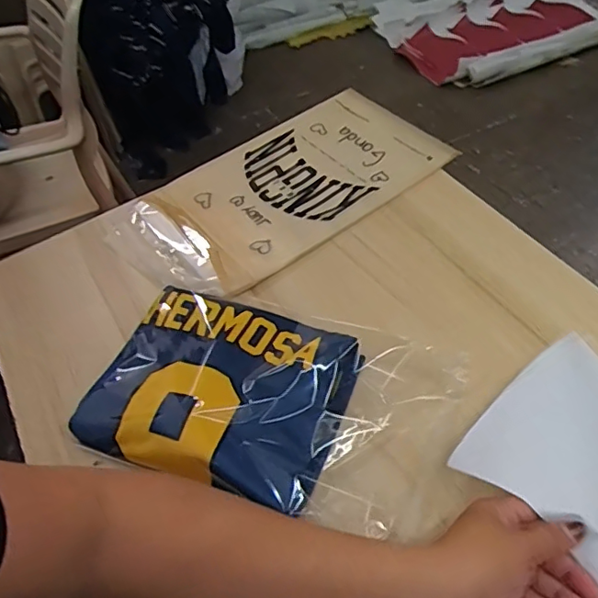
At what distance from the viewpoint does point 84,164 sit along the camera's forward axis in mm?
1032

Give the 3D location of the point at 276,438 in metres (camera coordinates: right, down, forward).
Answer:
(-0.021, 0.127, 0.501)

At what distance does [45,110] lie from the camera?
1.524 metres

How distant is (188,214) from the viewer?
2.370 ft

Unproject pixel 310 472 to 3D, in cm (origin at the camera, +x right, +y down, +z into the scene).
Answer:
(1.0, 15.3, 48.5)

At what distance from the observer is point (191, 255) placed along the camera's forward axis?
69.0 cm

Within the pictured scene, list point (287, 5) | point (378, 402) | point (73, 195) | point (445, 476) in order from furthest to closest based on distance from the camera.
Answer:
point (287, 5) > point (73, 195) > point (378, 402) > point (445, 476)

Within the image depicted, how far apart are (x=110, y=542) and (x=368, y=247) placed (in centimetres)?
45.7

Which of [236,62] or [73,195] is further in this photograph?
[236,62]

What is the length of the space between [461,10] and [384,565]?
105.44 inches

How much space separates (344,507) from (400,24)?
2470 millimetres

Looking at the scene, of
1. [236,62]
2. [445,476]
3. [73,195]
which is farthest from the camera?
[236,62]

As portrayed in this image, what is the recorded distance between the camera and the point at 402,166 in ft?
2.430

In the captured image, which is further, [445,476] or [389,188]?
[389,188]

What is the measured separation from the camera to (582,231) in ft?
5.609

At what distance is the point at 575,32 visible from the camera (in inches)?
92.03

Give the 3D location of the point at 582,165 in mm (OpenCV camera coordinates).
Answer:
(996, -468, 1898)

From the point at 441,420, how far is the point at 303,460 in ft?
0.445

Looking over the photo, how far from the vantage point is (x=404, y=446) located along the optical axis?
1.645 ft

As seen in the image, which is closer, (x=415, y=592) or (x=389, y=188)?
(x=415, y=592)

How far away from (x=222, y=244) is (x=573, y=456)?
43.3 cm

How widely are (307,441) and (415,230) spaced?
1.055 feet

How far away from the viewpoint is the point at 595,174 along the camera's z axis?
1871 millimetres
